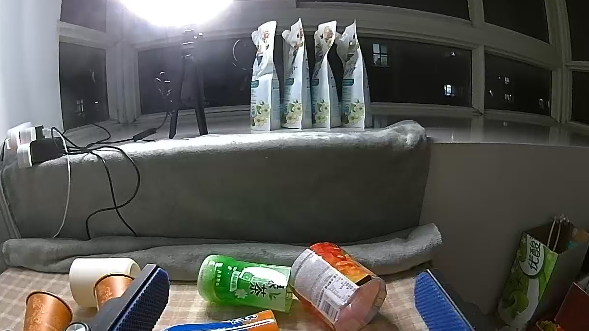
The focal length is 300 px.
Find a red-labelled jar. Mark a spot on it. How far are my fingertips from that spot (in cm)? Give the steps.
Where the fingertips would meet: pixel (292, 267), depth ≈ 12.9 cm
Red-labelled jar: pixel (334, 290), depth ≈ 29.5 cm
Ahead = object depth - fingertip depth = 29.5 - 12.9 = 16.6 cm
Right of the fingertips ≈ 4.5 cm
Down from the fingertips ≈ 7.4 cm
Total distance = sqrt(ahead^2 + right^2 + down^2) = sqrt(16.6^2 + 4.5^2 + 7.4^2) = 18.7 cm
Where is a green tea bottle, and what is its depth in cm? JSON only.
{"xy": [247, 283], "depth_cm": 33.9}
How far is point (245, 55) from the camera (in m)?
1.100
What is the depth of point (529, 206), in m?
0.474
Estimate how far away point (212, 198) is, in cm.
43.7
